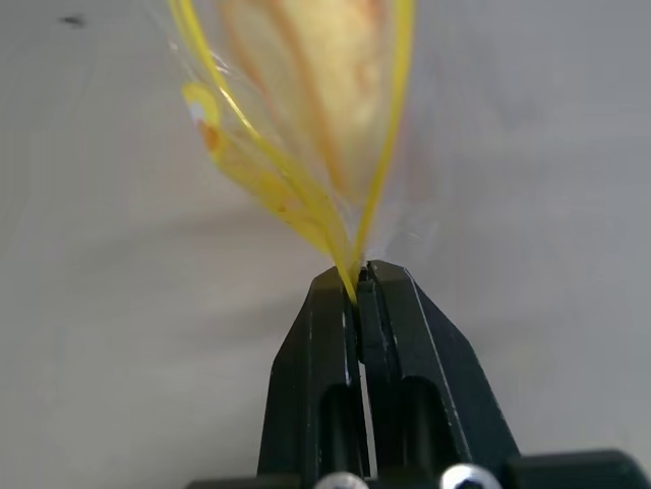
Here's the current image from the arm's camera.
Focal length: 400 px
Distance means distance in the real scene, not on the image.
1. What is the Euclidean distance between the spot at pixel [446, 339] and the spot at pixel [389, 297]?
1.3 centimeters.
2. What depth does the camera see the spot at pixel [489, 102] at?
18.6 centimeters.
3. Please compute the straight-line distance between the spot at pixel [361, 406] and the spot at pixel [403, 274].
2.9 centimeters.
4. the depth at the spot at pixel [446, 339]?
6.8 centimeters.
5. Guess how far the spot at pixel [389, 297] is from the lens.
7.5 centimeters.
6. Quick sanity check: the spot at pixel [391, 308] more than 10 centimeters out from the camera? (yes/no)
No.
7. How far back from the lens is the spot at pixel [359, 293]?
8.0 centimeters.
